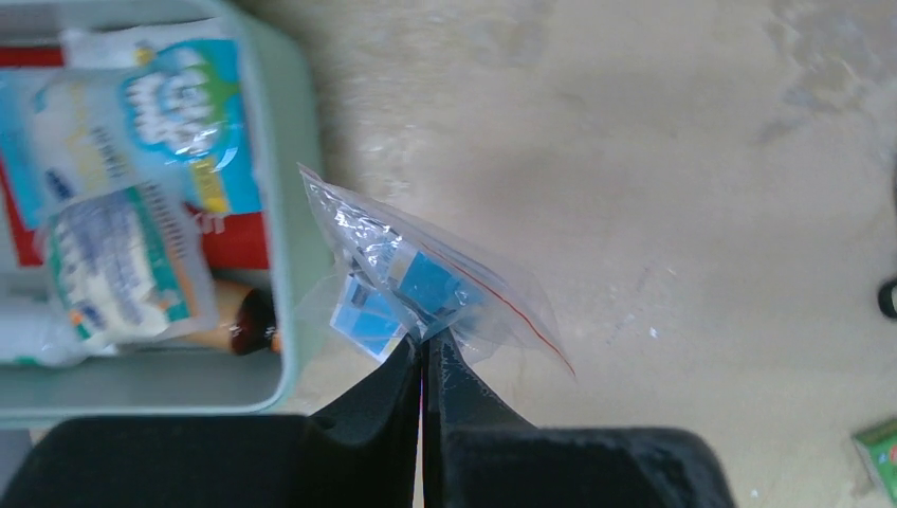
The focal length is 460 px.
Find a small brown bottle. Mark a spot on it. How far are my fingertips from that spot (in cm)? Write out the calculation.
Where the fingertips would meet: pixel (431, 335), depth ≈ 14.8 cm
Small brown bottle: pixel (244, 333), depth ≈ 27.8 cm
Forward = object depth - fingertip depth = 27.8 - 14.8 = 13.0 cm
Right of the fingertips ≈ -12.1 cm
Down from the fingertips ≈ 2.1 cm
Total distance = √(forward² + right² + down²) = √(13.0² + (-12.1)² + 2.1²) = 17.9 cm
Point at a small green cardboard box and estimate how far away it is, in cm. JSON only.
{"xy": [876, 439], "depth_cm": 32.7}
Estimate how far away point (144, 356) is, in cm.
31.7
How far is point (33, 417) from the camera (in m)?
0.26
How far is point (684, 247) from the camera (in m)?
0.30
